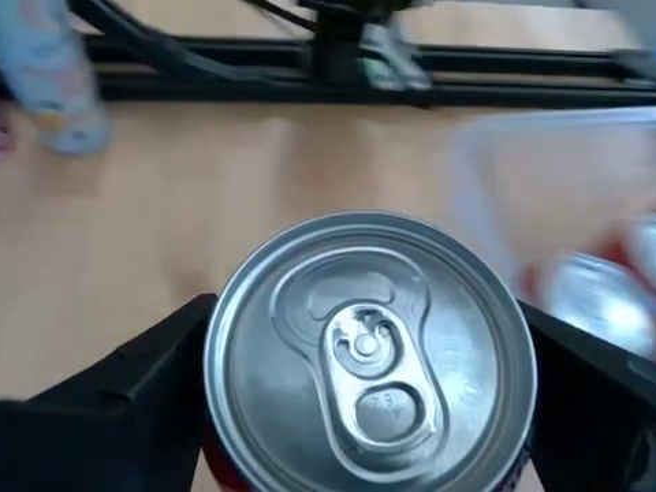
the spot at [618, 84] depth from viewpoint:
488 mm
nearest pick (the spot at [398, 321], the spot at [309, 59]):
the spot at [398, 321]
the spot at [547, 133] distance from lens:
253 mm
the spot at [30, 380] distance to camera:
281 mm
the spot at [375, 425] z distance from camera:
75 mm
